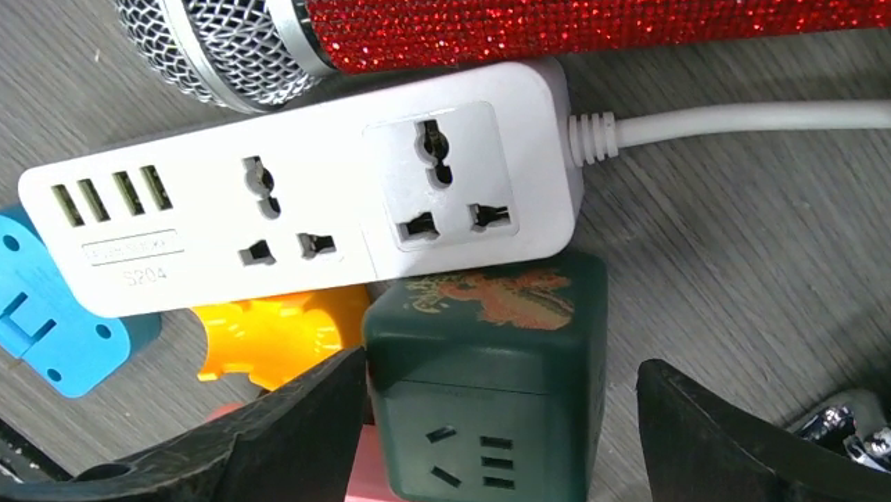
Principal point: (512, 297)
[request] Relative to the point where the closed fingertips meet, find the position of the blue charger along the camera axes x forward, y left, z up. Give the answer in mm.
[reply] (57, 175, 24)
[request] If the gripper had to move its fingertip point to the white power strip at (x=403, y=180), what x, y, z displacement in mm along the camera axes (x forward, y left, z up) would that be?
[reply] (2, 24, 46)
